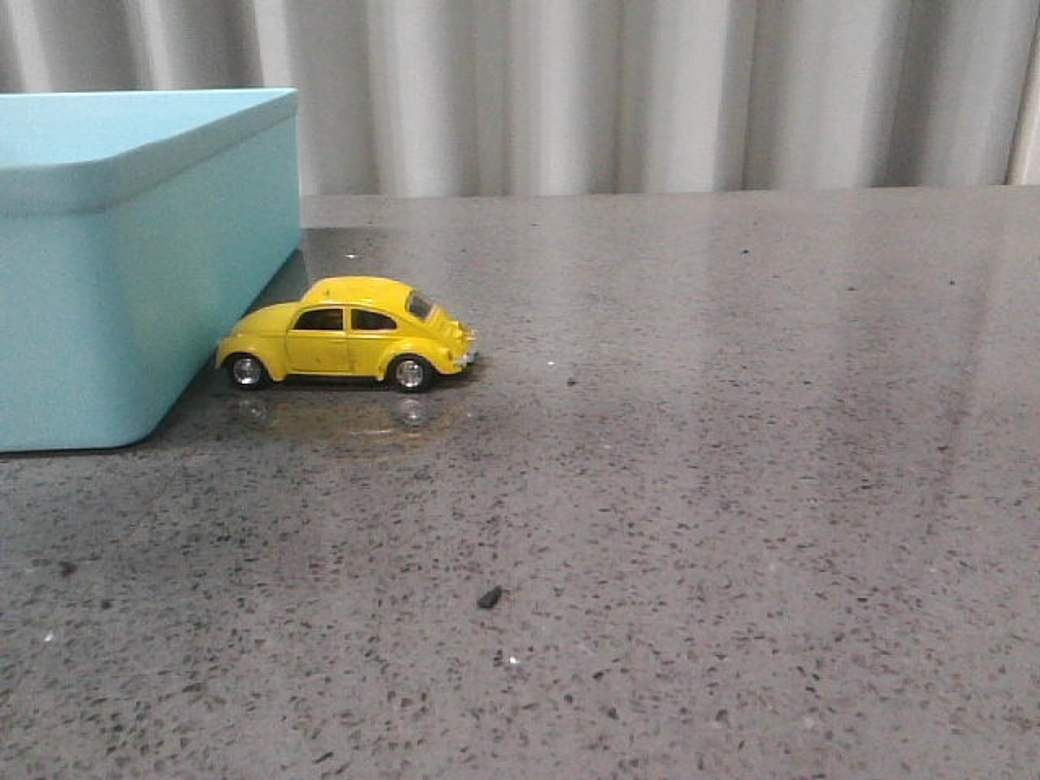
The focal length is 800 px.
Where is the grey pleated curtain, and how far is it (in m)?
(559, 95), 0.690 m
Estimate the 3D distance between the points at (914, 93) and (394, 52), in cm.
49.2
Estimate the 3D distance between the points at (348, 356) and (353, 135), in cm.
50.0
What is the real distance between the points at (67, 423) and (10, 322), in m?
0.038
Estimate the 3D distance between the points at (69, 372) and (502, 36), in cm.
59.9
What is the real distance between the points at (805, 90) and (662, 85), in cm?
13.1
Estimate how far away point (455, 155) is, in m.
0.726
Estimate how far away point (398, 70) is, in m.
0.706
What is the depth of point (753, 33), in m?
0.752
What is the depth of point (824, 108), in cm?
71.3
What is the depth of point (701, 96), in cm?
69.3
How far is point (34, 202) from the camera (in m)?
0.244
